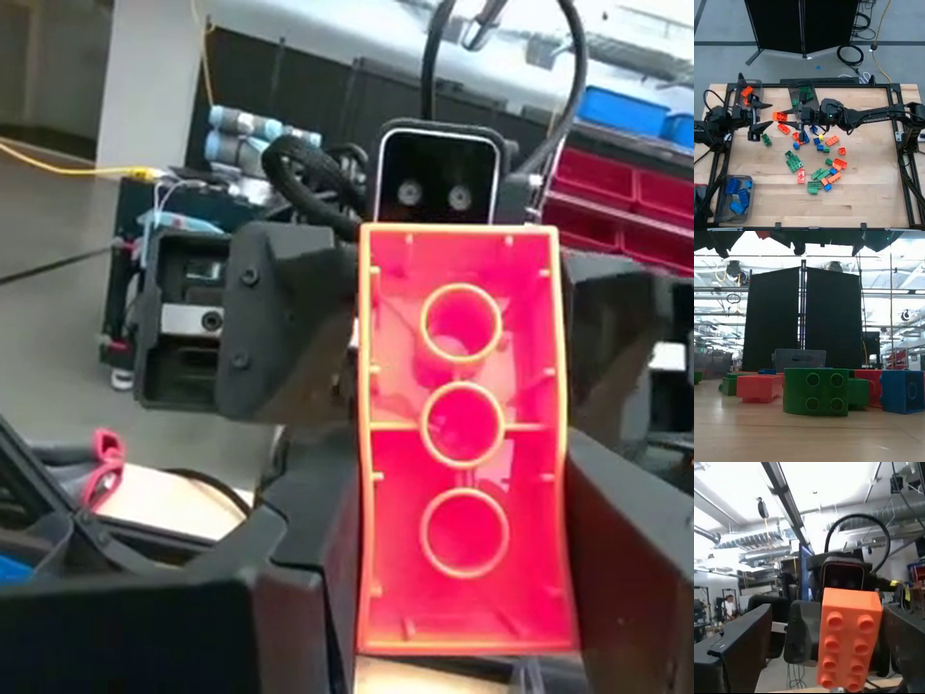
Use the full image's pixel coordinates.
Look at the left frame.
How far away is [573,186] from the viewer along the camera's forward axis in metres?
3.663

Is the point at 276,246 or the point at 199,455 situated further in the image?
the point at 199,455

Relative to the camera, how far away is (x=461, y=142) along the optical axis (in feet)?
0.735

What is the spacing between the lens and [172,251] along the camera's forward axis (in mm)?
205

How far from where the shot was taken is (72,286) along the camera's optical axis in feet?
12.024

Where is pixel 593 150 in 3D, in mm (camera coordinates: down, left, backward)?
(-1216, -1528, -3729)

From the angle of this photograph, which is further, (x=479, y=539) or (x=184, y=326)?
(x=184, y=326)

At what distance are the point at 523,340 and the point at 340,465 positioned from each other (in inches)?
1.39

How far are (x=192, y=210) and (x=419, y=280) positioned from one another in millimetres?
2461

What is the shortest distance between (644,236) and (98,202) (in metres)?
4.443

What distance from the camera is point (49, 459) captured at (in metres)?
0.564

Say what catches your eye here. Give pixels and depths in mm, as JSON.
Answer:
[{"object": "brick", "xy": [459, 442], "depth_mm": 94}]

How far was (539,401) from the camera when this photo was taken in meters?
0.095

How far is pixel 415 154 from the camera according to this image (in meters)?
0.226

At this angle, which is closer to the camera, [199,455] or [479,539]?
[479,539]

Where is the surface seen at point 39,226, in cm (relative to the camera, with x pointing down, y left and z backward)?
(-86.3, 218.6, -464.8)

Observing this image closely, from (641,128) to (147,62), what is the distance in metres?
3.477

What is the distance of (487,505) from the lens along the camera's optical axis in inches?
3.62
